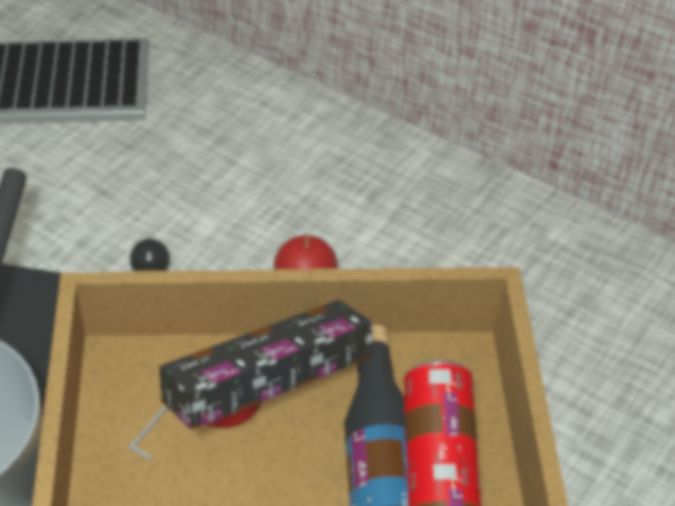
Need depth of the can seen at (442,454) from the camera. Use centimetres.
Estimated at 85.1 centimetres.
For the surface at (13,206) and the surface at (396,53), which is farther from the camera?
It's the surface at (396,53).
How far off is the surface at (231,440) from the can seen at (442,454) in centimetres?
Roughly 21.0 centimetres in a straight line.
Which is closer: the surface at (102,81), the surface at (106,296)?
That's the surface at (106,296).
